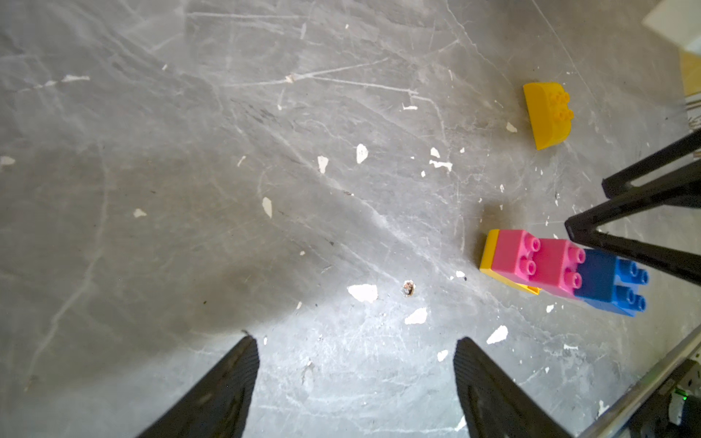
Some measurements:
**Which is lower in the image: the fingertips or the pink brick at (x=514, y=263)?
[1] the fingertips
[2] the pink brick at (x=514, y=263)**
[1] the fingertips

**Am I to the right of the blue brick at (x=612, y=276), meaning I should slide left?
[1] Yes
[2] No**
[2] No

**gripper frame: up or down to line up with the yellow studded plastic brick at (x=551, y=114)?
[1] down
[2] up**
[2] up

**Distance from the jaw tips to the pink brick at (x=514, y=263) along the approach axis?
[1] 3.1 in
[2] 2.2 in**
[1] 3.1 in

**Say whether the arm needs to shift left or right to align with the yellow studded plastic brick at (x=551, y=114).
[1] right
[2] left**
[1] right

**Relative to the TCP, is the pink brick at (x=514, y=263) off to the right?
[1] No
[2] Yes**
[2] Yes

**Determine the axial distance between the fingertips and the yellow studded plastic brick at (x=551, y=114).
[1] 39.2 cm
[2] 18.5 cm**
[2] 18.5 cm

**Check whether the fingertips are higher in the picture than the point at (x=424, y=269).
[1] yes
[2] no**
[2] no

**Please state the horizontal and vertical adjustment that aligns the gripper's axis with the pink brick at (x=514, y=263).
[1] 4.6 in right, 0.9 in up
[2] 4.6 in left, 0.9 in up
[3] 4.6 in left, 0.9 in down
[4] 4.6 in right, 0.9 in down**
[4] 4.6 in right, 0.9 in down

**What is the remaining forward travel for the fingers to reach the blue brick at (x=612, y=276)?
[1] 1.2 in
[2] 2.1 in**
[2] 2.1 in

